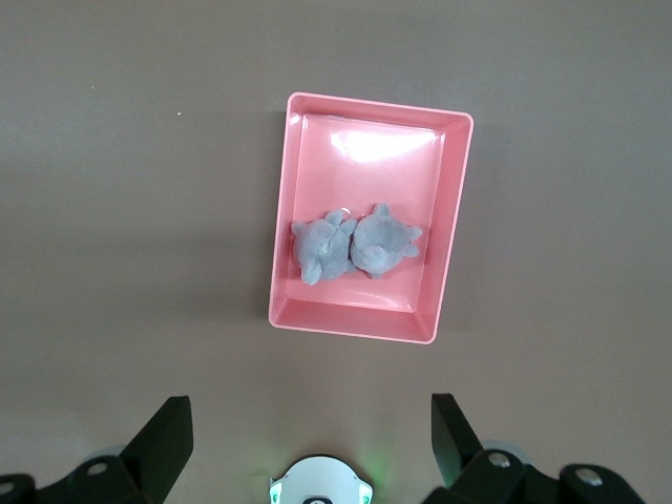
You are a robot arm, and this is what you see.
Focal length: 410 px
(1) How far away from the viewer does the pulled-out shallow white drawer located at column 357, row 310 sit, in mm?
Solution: No pulled-out shallow white drawer visible
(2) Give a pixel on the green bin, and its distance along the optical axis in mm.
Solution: Not in frame
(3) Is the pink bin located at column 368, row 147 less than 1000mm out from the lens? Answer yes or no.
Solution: Yes
